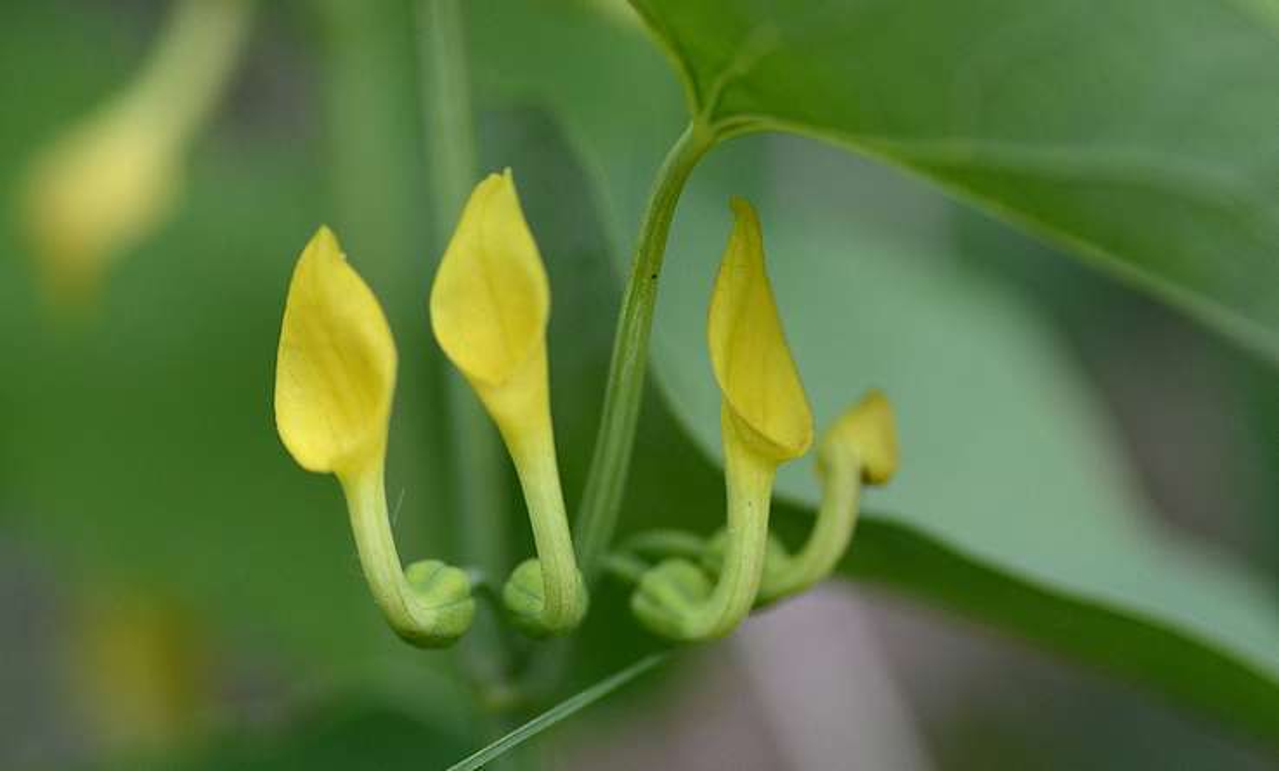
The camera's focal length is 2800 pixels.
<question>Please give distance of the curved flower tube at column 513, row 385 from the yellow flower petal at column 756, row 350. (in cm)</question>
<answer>Roughly 1.5 cm in a straight line.</answer>
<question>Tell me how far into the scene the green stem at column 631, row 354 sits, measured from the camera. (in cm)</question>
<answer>Looks like 16.8 cm.</answer>
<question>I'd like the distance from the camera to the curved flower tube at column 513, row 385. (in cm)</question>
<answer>Estimated at 16.0 cm.</answer>
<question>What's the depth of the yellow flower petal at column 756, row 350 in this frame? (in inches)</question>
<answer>I'd estimate 6.4 in.</answer>
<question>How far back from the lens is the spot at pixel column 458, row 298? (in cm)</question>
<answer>The camera is 15.8 cm from the spot at pixel column 458, row 298.</answer>
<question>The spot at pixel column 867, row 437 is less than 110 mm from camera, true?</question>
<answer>No</answer>
